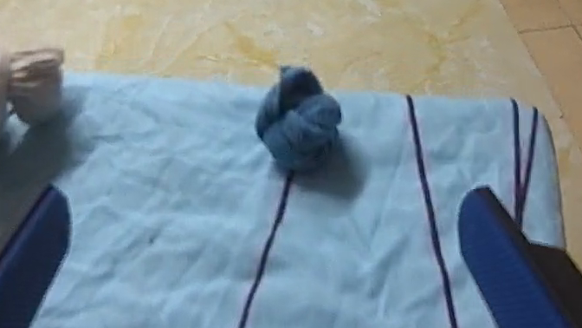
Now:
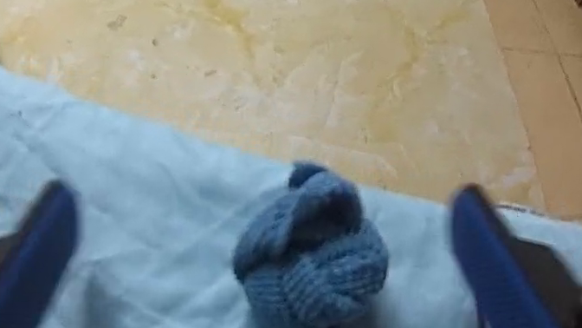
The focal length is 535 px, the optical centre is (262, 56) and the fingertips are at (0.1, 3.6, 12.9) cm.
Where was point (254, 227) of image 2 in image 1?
[262, 103]
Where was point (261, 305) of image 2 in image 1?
[274, 147]
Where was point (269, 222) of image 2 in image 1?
[269, 98]
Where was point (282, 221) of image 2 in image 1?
[275, 95]
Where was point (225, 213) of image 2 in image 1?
[251, 114]
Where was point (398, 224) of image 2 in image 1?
[357, 103]
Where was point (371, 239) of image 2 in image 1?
[327, 96]
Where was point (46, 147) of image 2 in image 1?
[140, 104]
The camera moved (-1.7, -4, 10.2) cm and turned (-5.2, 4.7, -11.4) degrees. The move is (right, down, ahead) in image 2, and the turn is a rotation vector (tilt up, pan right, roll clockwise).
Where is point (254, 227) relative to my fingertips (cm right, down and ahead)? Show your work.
Same point in image 1: (262, 103)
Lens distortion: small
With the camera's turn undone = (262, 103) rotated by (5.2, -4.7, 11.4) degrees = (214, 49)
Parallax in y = 49 - 227 = -178 px
Pixels from centre = 49 - 56 = -7 px
Depth = (focal length · move down - pixels from centre · move ahead) / parallax = (535 · (-4) - (-7) · 10.2) / (-178) = (-2140 - (-71.4)) / (-178) = -2068.6 / (-178) = 11.6 cm
Right of the camera ≈ -0.2 cm
Down from the camera ≈ 3.9 cm
From the fingertips = (right, down, depth) - fingertips = (-0.2, 3.9, 11.6) - (0.1, 3.6, 12.9) = (-0.3, 0.3, -1.3) cm
Is that point where the fingertips would close? yes
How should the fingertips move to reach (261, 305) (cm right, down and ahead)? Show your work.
Same point in image 1: (274, 147)
Lens distortion: too large to triangulate
Depth ≈ 11.1 cm
Right of the camera ≈ 0.0 cm
Down from the camera ≈ 5.6 cm
From the fingertips = (right, down, depth) - fingertips = (0.0, 5.6, 11.1) - (0.1, 3.6, 12.9) = (-0.1, 2.0, -1.8) cm
Is that point where the fingertips would close? maybe
